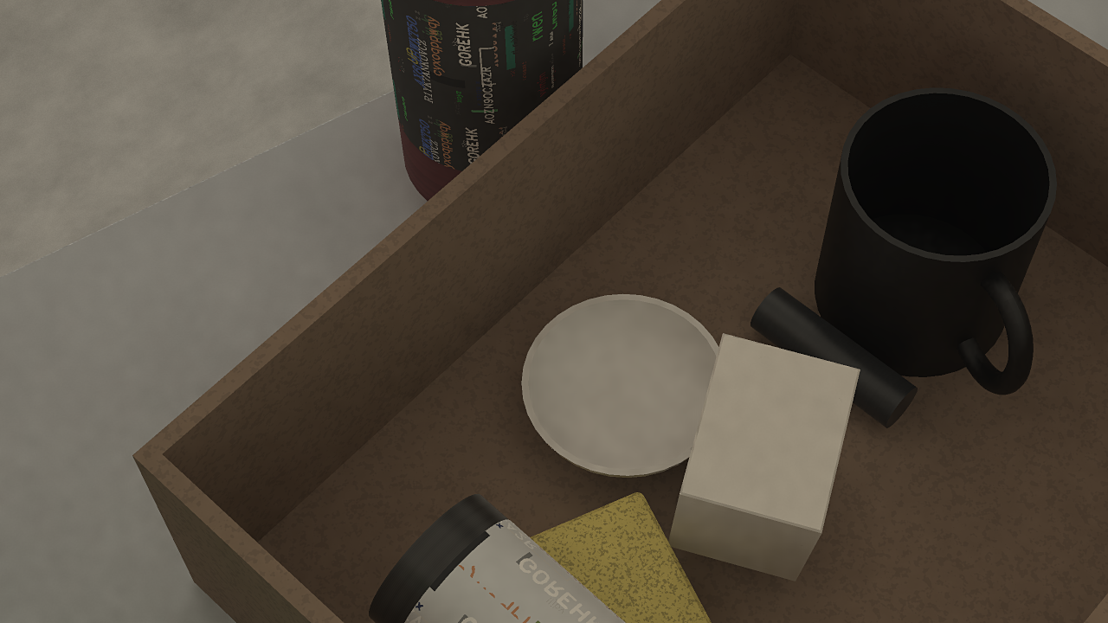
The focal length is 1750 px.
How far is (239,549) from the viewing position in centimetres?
62.1

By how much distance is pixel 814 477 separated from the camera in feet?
2.157

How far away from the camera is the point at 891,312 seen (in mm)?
749

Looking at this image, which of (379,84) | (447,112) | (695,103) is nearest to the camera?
(447,112)

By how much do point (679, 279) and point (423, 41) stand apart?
0.560ft

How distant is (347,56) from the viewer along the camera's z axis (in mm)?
1318

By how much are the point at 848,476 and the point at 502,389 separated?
158 millimetres

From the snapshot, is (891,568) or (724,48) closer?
(891,568)

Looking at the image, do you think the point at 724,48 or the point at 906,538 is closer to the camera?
the point at 906,538

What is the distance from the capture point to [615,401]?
0.778 m

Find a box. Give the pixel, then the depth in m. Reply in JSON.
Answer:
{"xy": [763, 458], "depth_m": 0.660}

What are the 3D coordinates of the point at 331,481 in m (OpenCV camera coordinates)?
(-0.097, 0.074, 0.764)

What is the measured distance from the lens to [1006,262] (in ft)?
2.348

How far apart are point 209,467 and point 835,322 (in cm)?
28.8

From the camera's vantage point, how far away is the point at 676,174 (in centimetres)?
84.7

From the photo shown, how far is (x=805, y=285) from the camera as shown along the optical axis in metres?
0.814

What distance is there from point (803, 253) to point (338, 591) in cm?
26.7

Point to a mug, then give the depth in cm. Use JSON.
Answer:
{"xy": [941, 203], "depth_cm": 81.6}

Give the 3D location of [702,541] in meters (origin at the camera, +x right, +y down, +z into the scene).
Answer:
(0.060, 0.093, 0.706)
